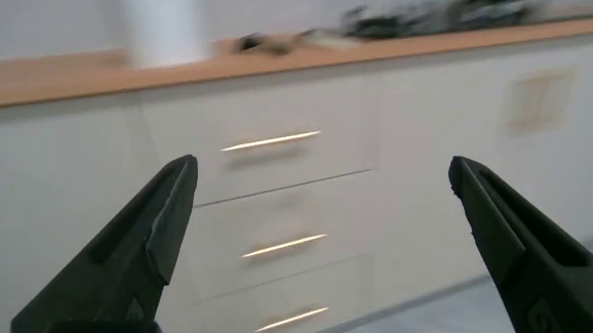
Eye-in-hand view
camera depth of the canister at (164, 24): 495 mm.
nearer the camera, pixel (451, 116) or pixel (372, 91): Pixel (372, 91).
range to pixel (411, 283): 942 mm.
